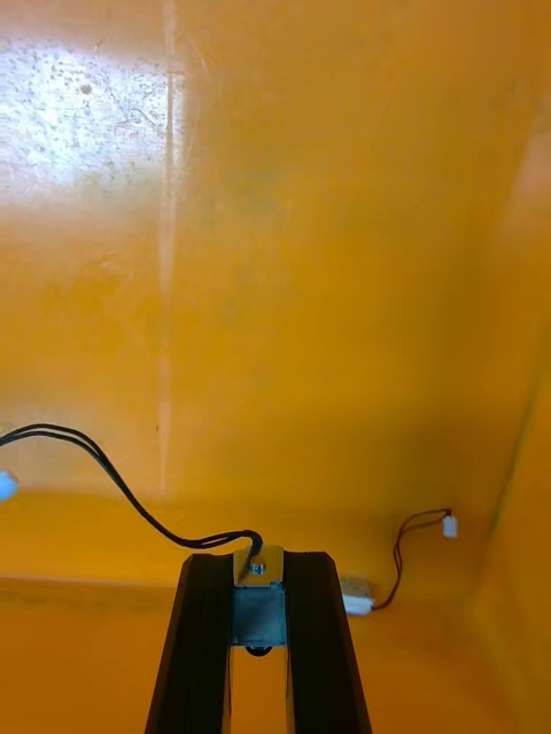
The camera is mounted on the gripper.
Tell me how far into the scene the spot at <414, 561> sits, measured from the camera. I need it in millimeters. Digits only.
215

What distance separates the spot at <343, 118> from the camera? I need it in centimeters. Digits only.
15.5

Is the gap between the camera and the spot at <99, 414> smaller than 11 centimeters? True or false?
False.

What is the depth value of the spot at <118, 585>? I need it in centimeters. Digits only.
21.8

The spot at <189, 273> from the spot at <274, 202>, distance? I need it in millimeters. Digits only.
41

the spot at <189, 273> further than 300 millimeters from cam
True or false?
False.

